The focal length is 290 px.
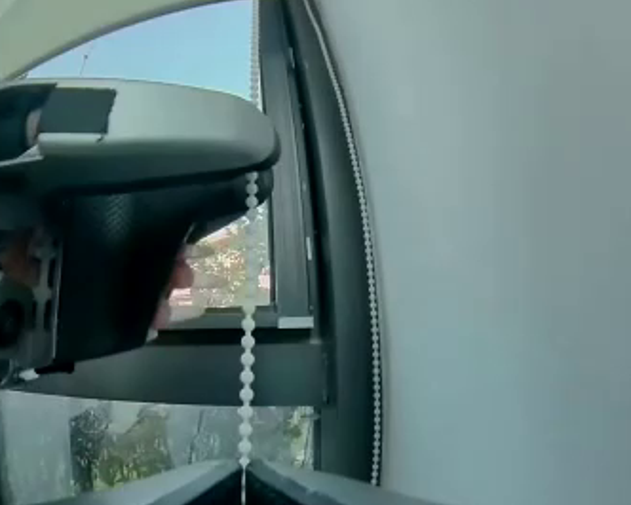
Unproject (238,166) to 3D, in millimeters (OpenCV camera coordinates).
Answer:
(-29, -34, 110)

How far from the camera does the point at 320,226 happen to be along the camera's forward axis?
0.285 metres

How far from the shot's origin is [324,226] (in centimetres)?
26.8

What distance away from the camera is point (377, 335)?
219mm

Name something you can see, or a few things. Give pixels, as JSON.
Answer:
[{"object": "chain", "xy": [246, 354]}]

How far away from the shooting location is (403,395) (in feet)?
0.573

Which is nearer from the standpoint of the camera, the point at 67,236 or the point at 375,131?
the point at 67,236

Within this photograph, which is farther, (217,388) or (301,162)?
(301,162)

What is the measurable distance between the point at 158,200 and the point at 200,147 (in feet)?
0.094

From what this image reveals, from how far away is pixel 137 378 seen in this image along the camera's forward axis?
0.768 feet

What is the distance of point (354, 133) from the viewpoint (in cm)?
27.6

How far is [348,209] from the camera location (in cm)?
25.3

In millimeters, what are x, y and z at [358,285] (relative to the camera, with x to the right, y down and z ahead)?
(34, 26, 231)

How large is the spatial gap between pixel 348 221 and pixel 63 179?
0.204m

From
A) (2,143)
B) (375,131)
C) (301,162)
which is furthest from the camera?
(301,162)

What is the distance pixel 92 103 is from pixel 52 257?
63mm

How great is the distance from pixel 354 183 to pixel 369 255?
6.7 cm

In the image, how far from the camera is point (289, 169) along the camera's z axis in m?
0.306
